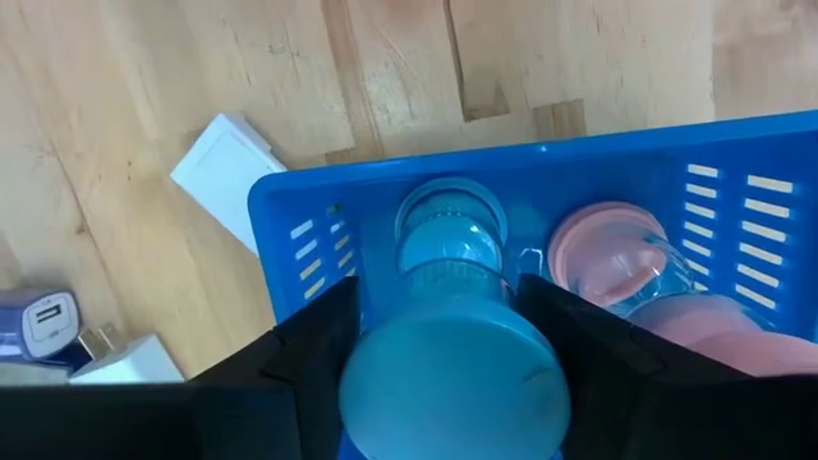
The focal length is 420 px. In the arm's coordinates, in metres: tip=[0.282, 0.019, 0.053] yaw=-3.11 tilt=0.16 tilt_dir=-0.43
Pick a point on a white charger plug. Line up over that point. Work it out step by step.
White charger plug: pixel (128, 360)
Where the gripper would land: (446, 296)
Error right in the image ~ -0.143 m
Error up in the image ~ -0.063 m
Image right, in the arm's axes = (cos(yaw), sin(yaw)) = (cos(-3.11), sin(-3.11)) = (-1.000, -0.032)
Image up, in the arm's axes = (-sin(yaw), cos(yaw)) = (0.032, -1.000)
Move = error right * image right + error up * image up = -0.143 * (-1.000, -0.032) + (-0.063) * (0.032, -1.000) = (0.141, 0.068) m
New position = tip + move = (0.282, 0.019) + (0.141, 0.068) = (0.423, 0.087) m
Length of the move = sqrt(0.141**2 + 0.068**2) = 0.157 m
Lined up to begin with (within 0.02 m)? 0.157 >= 0.02, so no
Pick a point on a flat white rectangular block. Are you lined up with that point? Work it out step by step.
Flat white rectangular block: pixel (230, 178)
Where the gripper would land: (446, 296)
Error right in the image ~ -0.085 m
Error up in the image ~ 0.022 m
Image right, in the arm's axes = (cos(yaw), sin(yaw)) = (cos(-3.11), sin(-3.11)) = (-1.000, -0.032)
Image up, in the arm's axes = (-sin(yaw), cos(yaw)) = (0.032, -1.000)
Move = error right * image right + error up * image up = -0.085 * (-1.000, -0.032) + 0.022 * (0.032, -1.000) = (0.086, -0.019) m
New position = tip + move = (0.282, 0.019) + (0.086, -0.019) = (0.368, 0.000) m
Length of the move = sqrt(0.086**2 + (-0.019)**2) = 0.088 m
Lined up (within 0.02 m)? 0.088 >= 0.02, so no
